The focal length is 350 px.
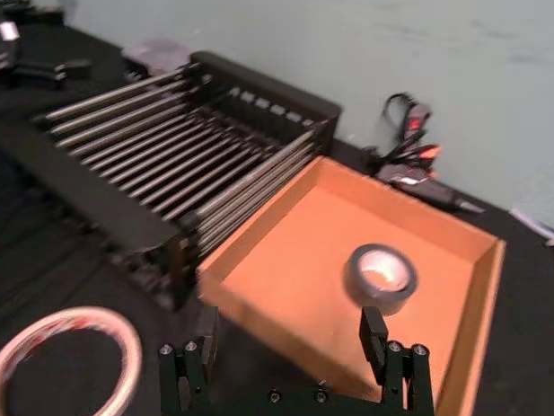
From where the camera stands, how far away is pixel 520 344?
29.3 centimetres

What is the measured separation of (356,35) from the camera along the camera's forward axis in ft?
1.386

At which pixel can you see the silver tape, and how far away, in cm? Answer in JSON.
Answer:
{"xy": [381, 278], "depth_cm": 32.4}

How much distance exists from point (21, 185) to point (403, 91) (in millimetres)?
436

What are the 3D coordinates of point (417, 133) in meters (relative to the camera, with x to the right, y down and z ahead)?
(0.160, -0.085, 0.400)

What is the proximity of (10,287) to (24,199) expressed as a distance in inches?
4.28

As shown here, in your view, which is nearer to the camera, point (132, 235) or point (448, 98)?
point (132, 235)

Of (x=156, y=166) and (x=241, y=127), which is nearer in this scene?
(x=156, y=166)

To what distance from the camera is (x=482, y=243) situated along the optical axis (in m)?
0.336

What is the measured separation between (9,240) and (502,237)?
49.6cm

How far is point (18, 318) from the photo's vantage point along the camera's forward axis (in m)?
0.261

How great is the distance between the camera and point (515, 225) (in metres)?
0.408

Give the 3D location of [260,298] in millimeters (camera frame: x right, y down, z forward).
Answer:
(-14, 76, 297)

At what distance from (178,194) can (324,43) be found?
0.881ft

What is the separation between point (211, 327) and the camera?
0.543 ft

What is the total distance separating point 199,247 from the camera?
27.1cm

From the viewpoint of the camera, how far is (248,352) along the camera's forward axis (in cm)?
26.2

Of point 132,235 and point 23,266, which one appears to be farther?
point 23,266
